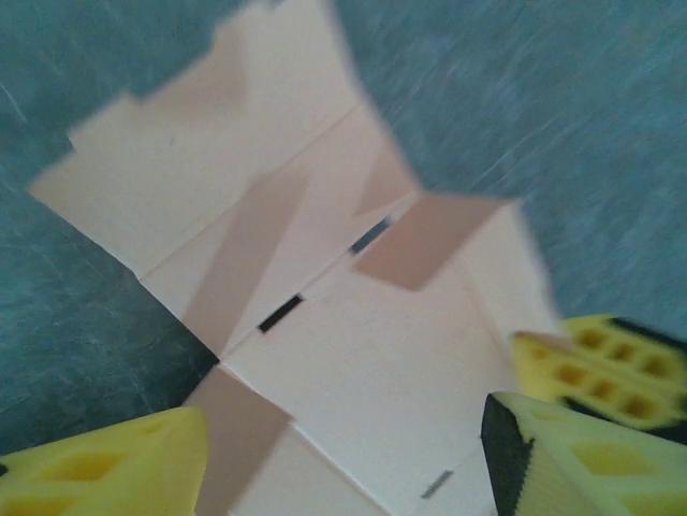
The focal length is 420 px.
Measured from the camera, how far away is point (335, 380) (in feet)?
0.600

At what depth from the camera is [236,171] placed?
0.462 feet

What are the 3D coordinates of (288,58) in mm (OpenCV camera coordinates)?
(-15, -60, 126)

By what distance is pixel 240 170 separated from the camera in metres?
0.141

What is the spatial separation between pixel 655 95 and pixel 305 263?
357 millimetres

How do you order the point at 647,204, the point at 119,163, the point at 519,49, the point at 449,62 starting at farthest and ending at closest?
the point at 647,204 > the point at 519,49 > the point at 449,62 > the point at 119,163

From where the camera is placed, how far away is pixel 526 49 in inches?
10.46

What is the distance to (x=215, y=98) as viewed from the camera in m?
0.125

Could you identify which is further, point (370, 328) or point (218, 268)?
point (370, 328)

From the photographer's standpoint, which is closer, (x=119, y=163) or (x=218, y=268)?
(x=119, y=163)

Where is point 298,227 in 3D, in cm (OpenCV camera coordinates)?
(-1.5, -1.2, 15.6)

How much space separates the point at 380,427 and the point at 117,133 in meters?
0.163

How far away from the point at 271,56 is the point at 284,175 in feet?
0.128

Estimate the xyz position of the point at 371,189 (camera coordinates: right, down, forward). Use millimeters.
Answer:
(13, -26, 160)

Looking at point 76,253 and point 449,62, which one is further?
point 449,62

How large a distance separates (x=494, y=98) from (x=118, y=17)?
20.0 cm

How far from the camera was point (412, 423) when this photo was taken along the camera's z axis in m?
0.207

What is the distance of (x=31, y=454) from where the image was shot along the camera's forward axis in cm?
6.2

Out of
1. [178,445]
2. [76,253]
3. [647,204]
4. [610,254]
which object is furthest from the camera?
[647,204]

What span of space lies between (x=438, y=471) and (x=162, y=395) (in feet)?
0.482

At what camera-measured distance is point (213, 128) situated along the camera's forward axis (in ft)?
0.425

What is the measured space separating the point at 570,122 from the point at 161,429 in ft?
1.033

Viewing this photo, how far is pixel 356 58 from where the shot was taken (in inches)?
8.05
